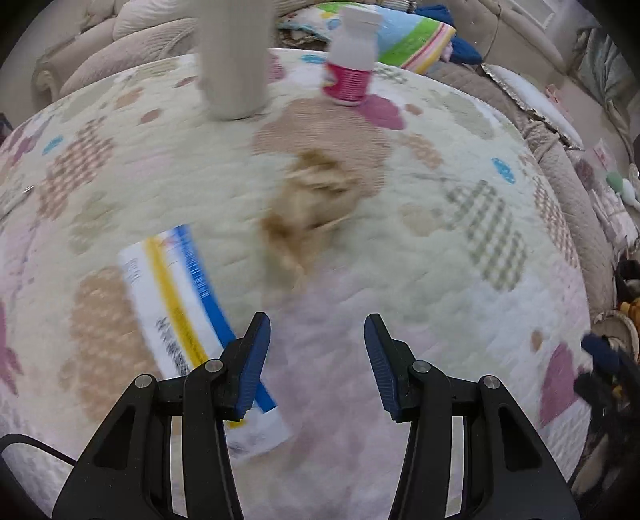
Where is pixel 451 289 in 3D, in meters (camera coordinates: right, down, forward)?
(0.094, 0.019, 0.154)

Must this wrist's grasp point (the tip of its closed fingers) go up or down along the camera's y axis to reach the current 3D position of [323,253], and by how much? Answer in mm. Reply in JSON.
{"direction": "up", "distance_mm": 40}

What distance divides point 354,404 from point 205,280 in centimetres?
11.0

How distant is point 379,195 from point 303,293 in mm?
92

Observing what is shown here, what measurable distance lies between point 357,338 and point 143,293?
13.1cm

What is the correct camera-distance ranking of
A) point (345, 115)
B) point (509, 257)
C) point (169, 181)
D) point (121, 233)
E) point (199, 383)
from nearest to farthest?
1. point (199, 383)
2. point (121, 233)
3. point (169, 181)
4. point (509, 257)
5. point (345, 115)

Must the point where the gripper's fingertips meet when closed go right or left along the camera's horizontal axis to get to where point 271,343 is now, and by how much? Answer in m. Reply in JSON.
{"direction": "left", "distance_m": 0.024}

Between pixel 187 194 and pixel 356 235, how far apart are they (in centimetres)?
12.0

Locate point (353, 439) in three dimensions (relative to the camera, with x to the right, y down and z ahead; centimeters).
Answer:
(2.0, 9.9, 11.1)

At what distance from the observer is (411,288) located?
0.15 m

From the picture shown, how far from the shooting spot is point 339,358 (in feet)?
0.42

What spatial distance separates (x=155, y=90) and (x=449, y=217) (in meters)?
0.36

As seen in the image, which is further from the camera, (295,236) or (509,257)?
(509,257)

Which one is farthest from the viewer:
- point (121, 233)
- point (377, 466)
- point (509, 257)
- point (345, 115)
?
point (345, 115)

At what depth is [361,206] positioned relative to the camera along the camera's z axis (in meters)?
0.17

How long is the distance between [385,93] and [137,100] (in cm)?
30.7

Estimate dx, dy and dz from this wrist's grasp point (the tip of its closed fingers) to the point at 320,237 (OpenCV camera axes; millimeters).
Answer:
(2, -48, 2)

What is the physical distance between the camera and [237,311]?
5.10 inches

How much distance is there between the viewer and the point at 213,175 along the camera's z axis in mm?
160

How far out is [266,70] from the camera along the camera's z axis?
0.16m

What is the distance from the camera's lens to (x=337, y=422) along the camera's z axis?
0.11 meters

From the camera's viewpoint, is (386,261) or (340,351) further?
(386,261)

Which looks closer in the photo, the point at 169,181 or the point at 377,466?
the point at 377,466

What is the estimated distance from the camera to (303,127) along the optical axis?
0.19 m

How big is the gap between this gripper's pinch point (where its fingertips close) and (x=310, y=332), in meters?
0.005

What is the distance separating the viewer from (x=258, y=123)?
187 mm

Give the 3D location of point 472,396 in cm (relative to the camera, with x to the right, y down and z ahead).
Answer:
(5.4, 4.6, 6.3)
